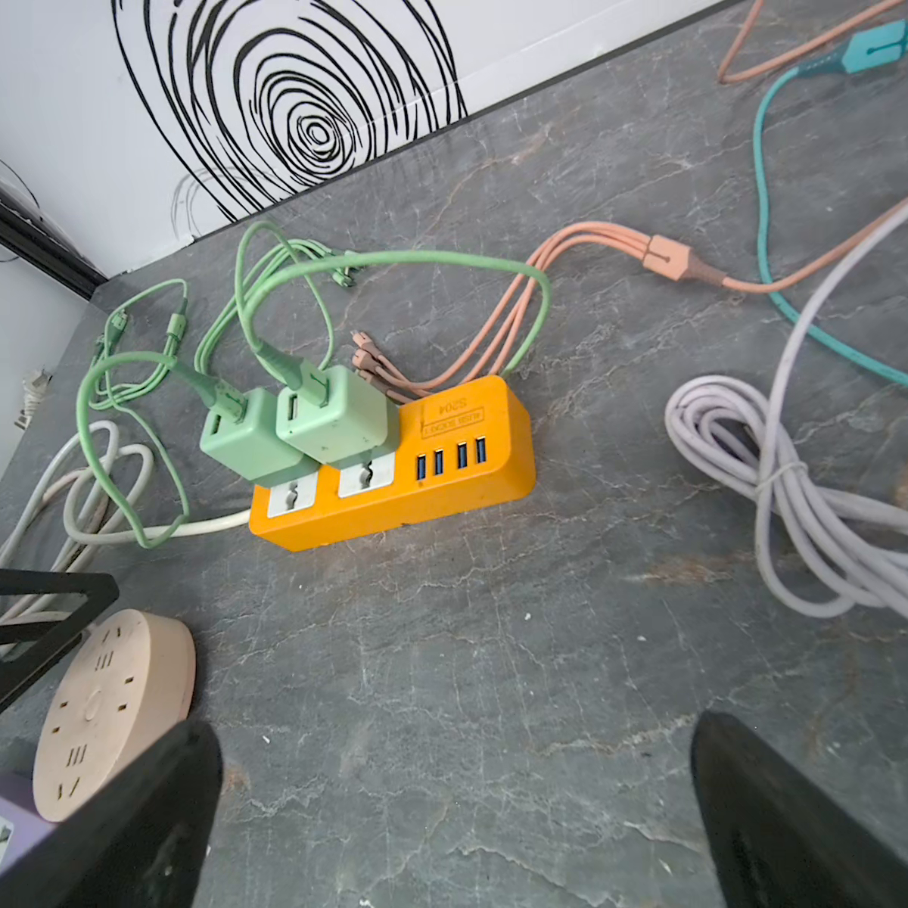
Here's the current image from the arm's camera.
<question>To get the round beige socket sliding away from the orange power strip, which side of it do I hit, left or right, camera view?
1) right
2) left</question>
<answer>1) right</answer>
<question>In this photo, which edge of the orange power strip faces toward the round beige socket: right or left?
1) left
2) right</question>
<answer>1) left</answer>
